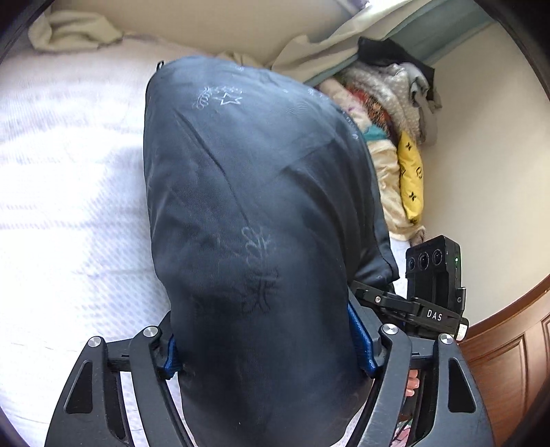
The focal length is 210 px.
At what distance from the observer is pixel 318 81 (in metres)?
0.593

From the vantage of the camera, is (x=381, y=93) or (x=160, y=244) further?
(x=381, y=93)

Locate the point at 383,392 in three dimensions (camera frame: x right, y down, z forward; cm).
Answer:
(3.4, 4.8, 4.3)

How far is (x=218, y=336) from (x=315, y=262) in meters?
0.046

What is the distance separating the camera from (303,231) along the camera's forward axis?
0.262 ft

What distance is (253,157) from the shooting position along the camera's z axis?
0.085m

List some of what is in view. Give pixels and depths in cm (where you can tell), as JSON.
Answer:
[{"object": "white bedspread", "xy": [72, 193]}, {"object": "dark padded jacket", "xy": [261, 213], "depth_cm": 7.8}]

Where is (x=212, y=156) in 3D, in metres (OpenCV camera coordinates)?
(-0.025, -0.033, 0.086)

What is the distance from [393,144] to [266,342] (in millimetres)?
835

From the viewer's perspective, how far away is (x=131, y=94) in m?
0.277

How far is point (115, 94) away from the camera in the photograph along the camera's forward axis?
25.2 centimetres

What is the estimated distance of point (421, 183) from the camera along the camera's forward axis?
2.077 ft

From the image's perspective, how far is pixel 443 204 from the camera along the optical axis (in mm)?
720

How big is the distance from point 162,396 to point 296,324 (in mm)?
53

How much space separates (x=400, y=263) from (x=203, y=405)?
0.653 m

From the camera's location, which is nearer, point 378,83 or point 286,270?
point 286,270

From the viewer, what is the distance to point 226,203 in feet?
0.259

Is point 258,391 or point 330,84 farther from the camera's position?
point 330,84
